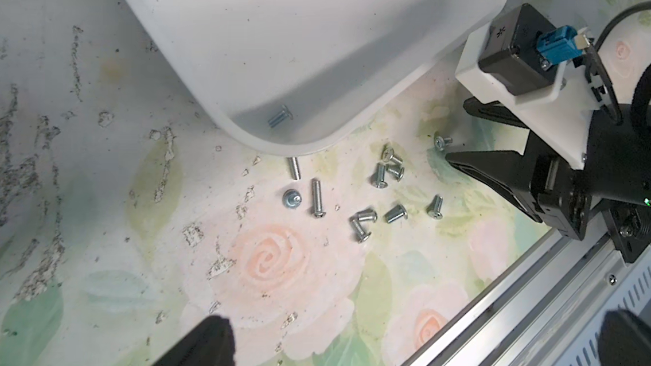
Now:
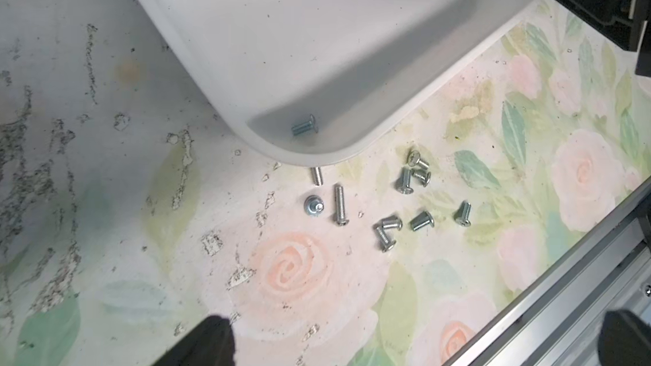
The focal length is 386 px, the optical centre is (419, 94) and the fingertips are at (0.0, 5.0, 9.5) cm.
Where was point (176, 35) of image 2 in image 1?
[161, 35]
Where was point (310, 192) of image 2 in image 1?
[288, 186]
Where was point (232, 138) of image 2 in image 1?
[213, 134]
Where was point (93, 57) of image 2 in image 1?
[78, 57]
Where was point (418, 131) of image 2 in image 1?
[392, 129]
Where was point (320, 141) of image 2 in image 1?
[298, 136]
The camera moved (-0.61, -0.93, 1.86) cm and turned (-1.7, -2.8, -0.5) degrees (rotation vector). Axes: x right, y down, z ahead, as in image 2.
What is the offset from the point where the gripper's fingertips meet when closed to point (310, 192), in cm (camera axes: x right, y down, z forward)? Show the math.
In image 1: (288, 186)
Lens distortion: small
Corrected for the turn = (288, 186) rotated by (1.7, 2.8, 0.5) degrees = (309, 172)
Parallax in y = 172 - 192 = -20 px
Pixels from centre = 172 - 94 = 78 px
Depth = (focal length * move down - pixels from centre * move ahead) / parallax = (386 * (-0.93) - 78 * 1.86) / (-20) = (-358.98 - 145.08) / (-20) = -504.06 / (-20) = 25.2 cm
Right of the camera: about -7.1 cm
Down from the camera: about 5.9 cm
From the fingertips = (right, down, depth) - fingertips = (-7.1, 5.9, 25.2) - (0.0, 5.0, 9.5) = (-7.1, 0.9, 15.7) cm
Between the fingers? no
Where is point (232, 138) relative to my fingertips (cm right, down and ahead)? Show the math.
In image 1: (213, 134)
Lens distortion: small
Corrected for the turn = (213, 134) rotated by (1.7, 2.8, 0.5) degrees = (237, 120)
Parallax in y = 120 - 138 = -18 px
Pixels from centre = 120 - 94 = 26 px
Depth = (focal length * move down - pixels from centre * move ahead) / parallax = (386 * (-0.93) - 26 * 1.86) / (-18) = (-358.98 - 48.36) / (-18) = -407.34 / (-18) = 22.6 cm
Right of the camera: about -10.9 cm
Down from the camera: about 2.4 cm
From the fingertips = (right, down, depth) - fingertips = (-10.9, 2.4, 22.6) - (0.0, 5.0, 9.5) = (-10.9, -2.6, 13.1) cm
Between the fingers? no
